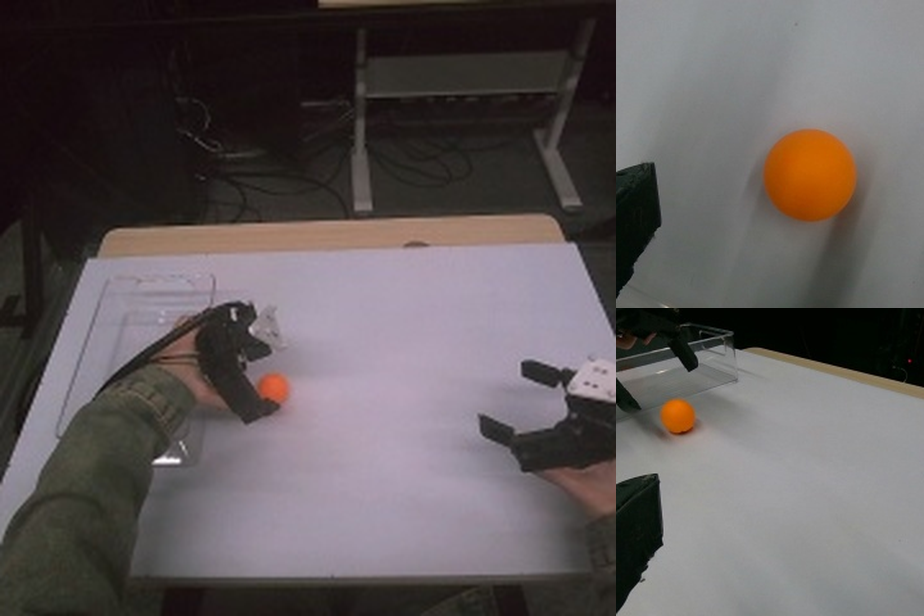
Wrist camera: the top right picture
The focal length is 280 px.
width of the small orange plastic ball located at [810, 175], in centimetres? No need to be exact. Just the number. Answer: 4
